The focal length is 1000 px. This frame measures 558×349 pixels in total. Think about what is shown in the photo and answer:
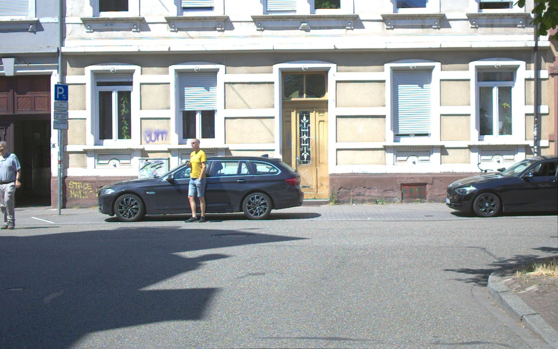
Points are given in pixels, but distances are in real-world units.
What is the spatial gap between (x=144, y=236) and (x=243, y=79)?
34.8 feet

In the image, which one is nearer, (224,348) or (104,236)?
(224,348)

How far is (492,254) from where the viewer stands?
14761 mm

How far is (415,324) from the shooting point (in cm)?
898

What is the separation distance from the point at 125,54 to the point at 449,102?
29.9ft

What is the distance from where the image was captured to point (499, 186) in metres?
23.1

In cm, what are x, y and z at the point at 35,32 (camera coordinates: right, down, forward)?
(-678, -385, 2790)

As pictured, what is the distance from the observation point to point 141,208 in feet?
75.8

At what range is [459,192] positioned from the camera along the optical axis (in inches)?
933

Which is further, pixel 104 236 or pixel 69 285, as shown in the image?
pixel 104 236

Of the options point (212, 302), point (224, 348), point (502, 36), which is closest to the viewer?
point (224, 348)

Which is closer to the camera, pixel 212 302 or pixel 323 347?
pixel 323 347

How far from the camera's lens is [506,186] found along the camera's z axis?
22.9m

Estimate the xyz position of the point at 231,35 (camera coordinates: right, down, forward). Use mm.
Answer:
(-1284, -3749, 27794)

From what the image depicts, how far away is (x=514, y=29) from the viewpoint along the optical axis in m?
27.6

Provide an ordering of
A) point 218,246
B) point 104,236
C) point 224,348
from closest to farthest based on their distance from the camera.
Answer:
point 224,348
point 218,246
point 104,236

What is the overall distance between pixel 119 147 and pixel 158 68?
8.09 feet

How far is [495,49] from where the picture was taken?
27.6 meters

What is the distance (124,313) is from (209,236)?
26.8 ft

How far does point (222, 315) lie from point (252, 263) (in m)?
4.35

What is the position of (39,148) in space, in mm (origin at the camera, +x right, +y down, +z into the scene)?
(-8328, -794, 34961)

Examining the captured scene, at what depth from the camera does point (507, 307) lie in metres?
9.70

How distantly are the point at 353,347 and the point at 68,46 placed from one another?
70.6 ft
